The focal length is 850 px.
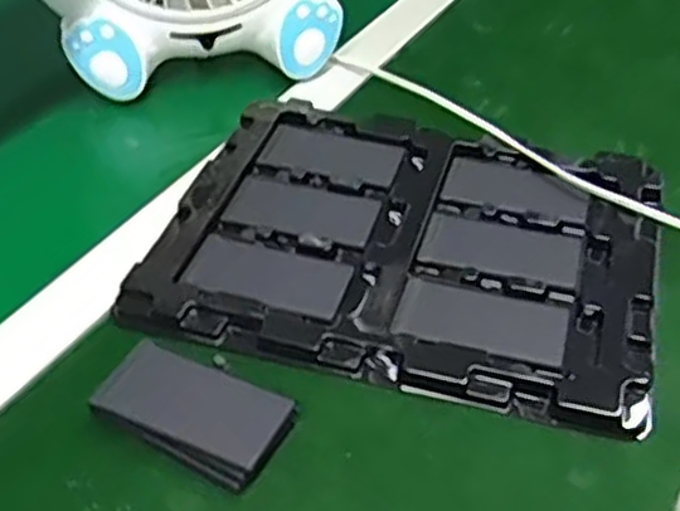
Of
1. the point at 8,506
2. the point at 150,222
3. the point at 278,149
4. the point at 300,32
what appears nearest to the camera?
the point at 8,506

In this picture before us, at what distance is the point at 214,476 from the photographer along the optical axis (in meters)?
0.377

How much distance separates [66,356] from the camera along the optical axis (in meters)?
0.432

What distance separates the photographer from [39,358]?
17.07 inches

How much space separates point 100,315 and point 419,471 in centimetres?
19.1

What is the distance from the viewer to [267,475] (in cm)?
38.2

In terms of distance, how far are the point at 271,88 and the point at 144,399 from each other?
33.2 centimetres

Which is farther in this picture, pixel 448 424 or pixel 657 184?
pixel 657 184

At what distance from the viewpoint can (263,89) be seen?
66.4cm

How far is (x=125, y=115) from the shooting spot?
64.3 cm

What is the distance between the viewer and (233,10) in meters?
0.613

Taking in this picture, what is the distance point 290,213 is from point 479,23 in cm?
31.2

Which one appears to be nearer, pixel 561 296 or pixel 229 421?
pixel 229 421

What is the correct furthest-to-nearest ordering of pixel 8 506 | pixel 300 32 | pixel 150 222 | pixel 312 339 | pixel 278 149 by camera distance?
1. pixel 300 32
2. pixel 278 149
3. pixel 150 222
4. pixel 312 339
5. pixel 8 506

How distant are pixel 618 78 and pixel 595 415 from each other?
1.133ft

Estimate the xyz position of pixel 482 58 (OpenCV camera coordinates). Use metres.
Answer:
(0.111, -0.152, 0.667)

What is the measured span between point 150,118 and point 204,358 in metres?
0.293

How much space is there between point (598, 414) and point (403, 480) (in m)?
0.097

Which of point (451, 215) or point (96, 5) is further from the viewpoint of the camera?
point (96, 5)

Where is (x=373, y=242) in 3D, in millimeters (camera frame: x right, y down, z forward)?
(19, -7, 491)

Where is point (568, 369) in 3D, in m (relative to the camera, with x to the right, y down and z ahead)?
(0.113, 0.056, 0.417)

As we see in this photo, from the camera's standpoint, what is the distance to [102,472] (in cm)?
38.1

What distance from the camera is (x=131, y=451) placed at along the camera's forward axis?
389 mm
